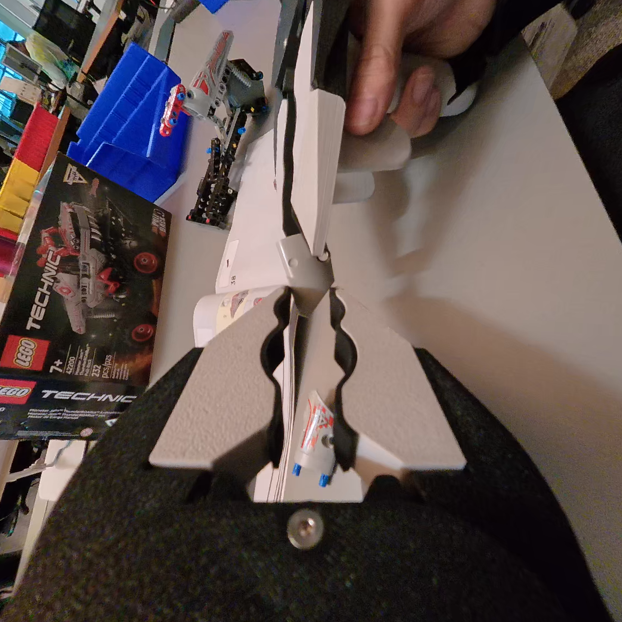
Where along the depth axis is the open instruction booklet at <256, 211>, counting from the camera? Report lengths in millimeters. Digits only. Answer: 317
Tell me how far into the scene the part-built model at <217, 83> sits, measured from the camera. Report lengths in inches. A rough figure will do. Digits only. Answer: 12
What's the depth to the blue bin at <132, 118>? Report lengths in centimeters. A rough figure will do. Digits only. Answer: 58
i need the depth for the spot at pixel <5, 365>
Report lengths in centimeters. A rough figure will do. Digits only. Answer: 27
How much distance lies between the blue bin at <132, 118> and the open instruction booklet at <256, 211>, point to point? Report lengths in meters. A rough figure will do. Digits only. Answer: 0.47
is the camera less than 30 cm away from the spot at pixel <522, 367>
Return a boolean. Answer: True
